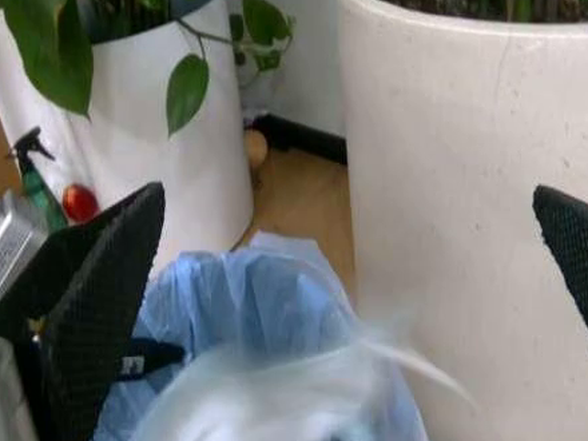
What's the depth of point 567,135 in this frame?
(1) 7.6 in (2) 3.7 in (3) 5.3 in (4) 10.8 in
(4) 10.8 in
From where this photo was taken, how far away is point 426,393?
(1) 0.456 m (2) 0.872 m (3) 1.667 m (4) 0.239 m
(1) 0.456 m
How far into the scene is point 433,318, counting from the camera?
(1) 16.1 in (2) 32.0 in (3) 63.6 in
(1) 16.1 in
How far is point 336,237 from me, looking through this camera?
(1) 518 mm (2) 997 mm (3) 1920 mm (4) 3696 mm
(2) 997 mm
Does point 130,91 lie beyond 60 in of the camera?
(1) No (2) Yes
(1) No
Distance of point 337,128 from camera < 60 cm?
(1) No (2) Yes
(1) No
